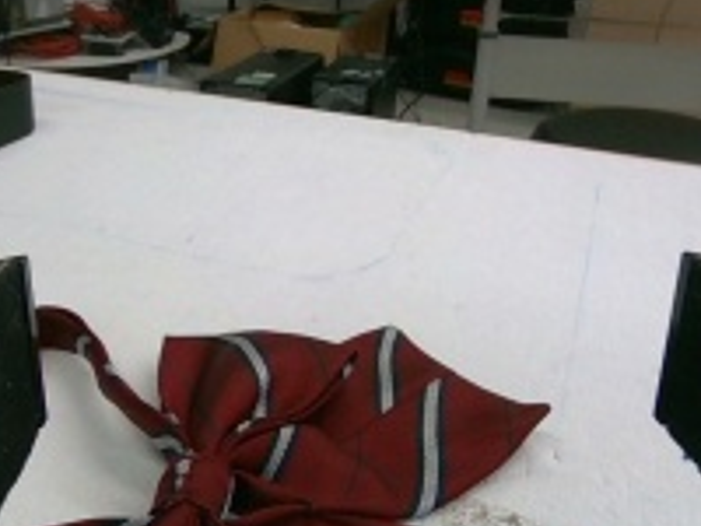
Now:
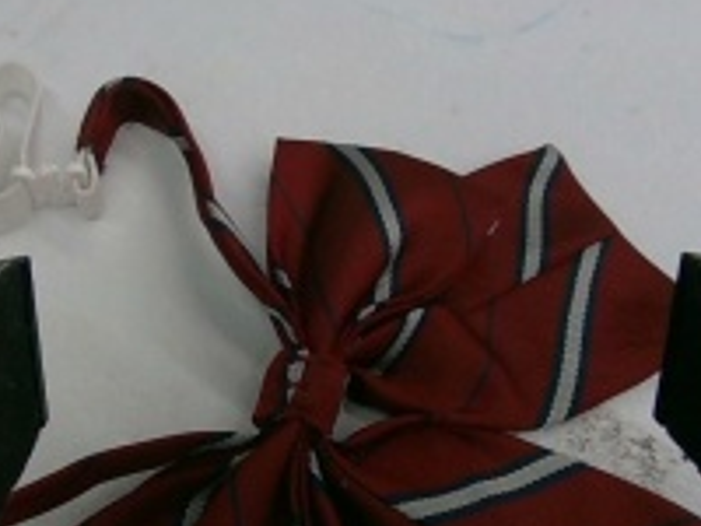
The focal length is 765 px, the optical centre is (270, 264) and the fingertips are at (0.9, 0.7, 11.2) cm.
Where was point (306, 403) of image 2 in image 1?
[195, 490]
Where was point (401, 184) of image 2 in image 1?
[268, 346]
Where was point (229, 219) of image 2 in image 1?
[124, 382]
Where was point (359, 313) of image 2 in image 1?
[238, 427]
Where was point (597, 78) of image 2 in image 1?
[424, 290]
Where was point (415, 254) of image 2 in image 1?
[283, 386]
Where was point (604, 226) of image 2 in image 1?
[441, 368]
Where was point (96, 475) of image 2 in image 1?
out of view
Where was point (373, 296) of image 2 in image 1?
[250, 417]
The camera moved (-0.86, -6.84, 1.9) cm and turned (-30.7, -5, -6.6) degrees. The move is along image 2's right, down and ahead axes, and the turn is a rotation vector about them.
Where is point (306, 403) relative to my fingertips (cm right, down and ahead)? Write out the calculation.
In image 1: (195, 490)
Lens distortion: small
Without the rotation = (195, 490) rotated by (30.7, 5, 6.6) degrees = (263, 64)
Disparity in y = 64 - 403 = -339 px
Pixels from centre = 64 - 264 = -200 px
Depth = (focal length × move down - pixels from centre × move ahead) / disparity = (765 × (-6.84) - (-200) × 1.9) / (-339) = (-5232.6 - (-380)) / (-339) = -4852.6 / (-339) = 14.3 cm
Right of the camera = (x - centre x) × depth / focal length = (306 - 270) × 14.3 / 765 = 0.7 cm
Down from the camera = (y - centre y) × depth / focal length = (403 - 264) × 14.3 / 765 = 2.6 cm
Offset = (right, down, depth) - fingertips = (0.7, 2.6, 14.3) - (0.9, 0.7, 11.2) = (-0.2, 1.9, 3.1) cm
Between the fingers? no
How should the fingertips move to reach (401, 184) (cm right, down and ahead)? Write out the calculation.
In image 1: (268, 346)
Lens distortion: small
Without the rotation = (268, 346) rotated by (30.7, 5, 6.6) degrees = (355, -82)
Disparity in y = -82 - 184 = -266 px
Pixels from centre = -82 - 264 = -346 px
Depth = (focal length × move down - pixels from centre × move ahead) / disparity = (765 × (-6.84) - (-346) × 1.9) / (-266) = (-5232.6 - (-657.4)) / (-266) = -4575.2 / (-266) = 17.2 cm
Right of the camera = (x - centre x) × depth / focal length = (401 - 270) × 17.2 / 765 = 2.9 cm
Down from the camera = (y - centre y) × depth / focal length = (184 - 264) × 17.2 / 765 = -1.8 cm
Offset = (right, down, depth) - fingertips = (2.9, -1.8, 17.2) - (0.9, 0.7, 11.2) = (2.0, -2.5, 6.0) cm
Between the fingers? no
